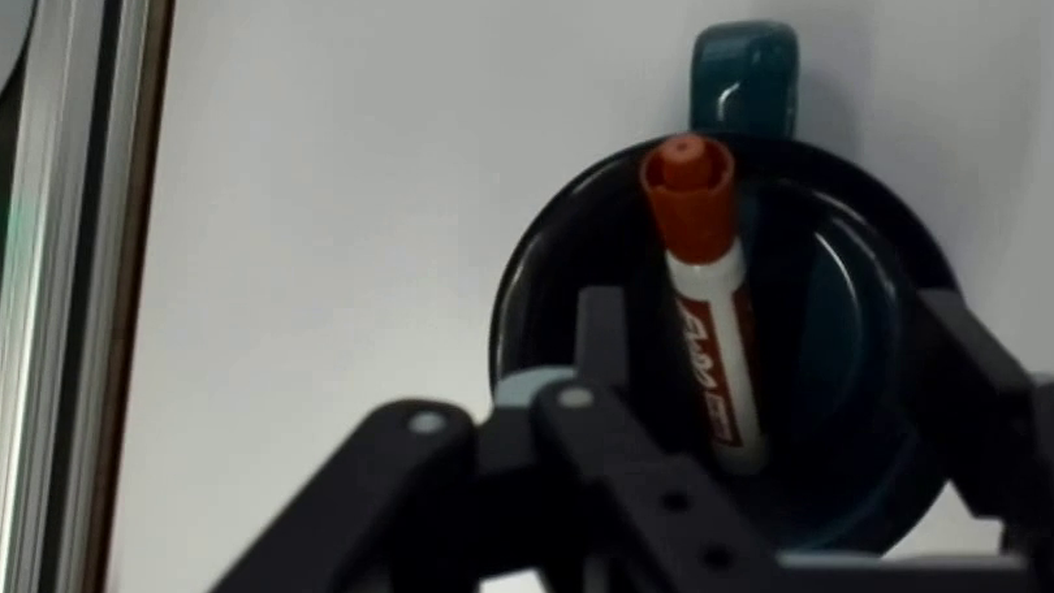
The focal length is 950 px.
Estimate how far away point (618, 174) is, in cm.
21.5
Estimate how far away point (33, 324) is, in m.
0.300
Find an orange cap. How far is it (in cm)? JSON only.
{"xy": [683, 168], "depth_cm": 19.2}
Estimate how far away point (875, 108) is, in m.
0.295
